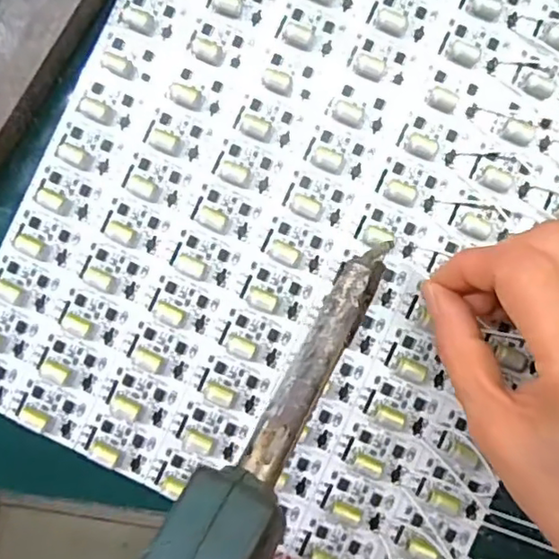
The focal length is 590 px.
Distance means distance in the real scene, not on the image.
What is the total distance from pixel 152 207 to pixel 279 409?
122 millimetres

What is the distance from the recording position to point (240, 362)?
26.8cm

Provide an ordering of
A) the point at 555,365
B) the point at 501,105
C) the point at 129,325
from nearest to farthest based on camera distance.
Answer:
1. the point at 555,365
2. the point at 501,105
3. the point at 129,325

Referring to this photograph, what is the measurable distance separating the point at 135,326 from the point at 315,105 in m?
0.13

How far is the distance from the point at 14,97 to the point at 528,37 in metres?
0.23

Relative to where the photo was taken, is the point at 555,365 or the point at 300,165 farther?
the point at 300,165

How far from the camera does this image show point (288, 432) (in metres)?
0.19

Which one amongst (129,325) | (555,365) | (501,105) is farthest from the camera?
(129,325)

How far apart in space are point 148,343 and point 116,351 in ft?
0.05

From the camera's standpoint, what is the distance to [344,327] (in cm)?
20.3

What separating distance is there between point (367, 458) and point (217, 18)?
0.20 m

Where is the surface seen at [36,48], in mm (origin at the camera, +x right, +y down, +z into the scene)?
(-104, -100, 253)

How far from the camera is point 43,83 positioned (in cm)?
26.3

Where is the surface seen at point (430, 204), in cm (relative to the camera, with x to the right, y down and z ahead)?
(6.6, -3.3, 25.3)

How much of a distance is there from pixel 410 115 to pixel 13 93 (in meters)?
0.17

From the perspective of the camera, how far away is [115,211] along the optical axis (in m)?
0.27

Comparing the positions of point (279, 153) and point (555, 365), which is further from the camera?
point (279, 153)

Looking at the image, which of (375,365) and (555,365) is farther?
(375,365)

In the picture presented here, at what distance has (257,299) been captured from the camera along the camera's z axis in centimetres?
25.6

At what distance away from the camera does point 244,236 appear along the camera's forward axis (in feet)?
0.86

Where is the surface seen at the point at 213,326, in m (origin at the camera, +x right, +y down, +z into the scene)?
(-0.029, 0.020, 0.268)

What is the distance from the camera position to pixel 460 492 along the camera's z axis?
259mm

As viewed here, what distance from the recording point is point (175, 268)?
0.27 m
